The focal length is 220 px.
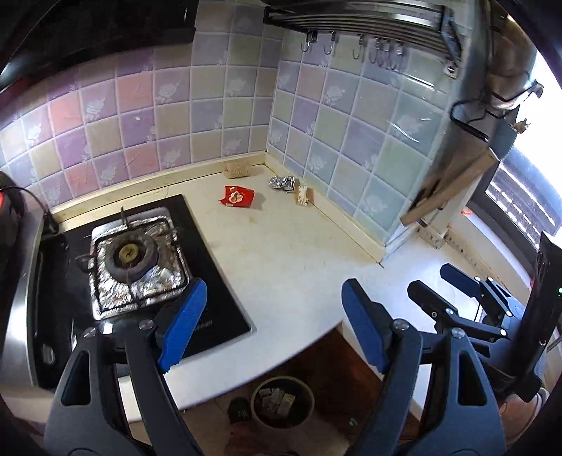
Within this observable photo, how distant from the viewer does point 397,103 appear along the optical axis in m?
0.327

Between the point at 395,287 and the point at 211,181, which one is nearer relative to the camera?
the point at 395,287

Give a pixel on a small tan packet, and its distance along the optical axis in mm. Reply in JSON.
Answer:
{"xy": [303, 195], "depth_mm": 572}

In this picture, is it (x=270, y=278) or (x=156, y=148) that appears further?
(x=156, y=148)

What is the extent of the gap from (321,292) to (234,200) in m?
0.305

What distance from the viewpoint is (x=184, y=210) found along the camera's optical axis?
507 millimetres

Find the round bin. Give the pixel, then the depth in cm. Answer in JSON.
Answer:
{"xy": [283, 403], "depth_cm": 70.4}

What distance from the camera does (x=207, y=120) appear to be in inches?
21.17

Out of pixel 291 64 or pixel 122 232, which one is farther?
pixel 291 64

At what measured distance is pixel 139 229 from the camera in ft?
1.390

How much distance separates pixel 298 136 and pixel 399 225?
0.364m

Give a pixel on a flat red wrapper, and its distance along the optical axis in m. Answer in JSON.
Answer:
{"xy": [237, 196], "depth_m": 0.546}

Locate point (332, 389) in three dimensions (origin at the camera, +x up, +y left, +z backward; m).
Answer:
(-0.526, -0.177, -0.516)

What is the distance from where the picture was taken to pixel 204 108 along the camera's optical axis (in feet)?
1.670

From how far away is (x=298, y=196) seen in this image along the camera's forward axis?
574mm

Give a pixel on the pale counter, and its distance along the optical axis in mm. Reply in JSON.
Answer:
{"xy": [281, 253], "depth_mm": 466}

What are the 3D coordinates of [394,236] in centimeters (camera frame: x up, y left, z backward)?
(-3.4, -27.8, -45.6)

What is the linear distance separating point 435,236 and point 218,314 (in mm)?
651

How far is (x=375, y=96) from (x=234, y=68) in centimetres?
37.1

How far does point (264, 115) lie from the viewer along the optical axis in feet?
2.070

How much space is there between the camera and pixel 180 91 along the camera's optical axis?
0.440m
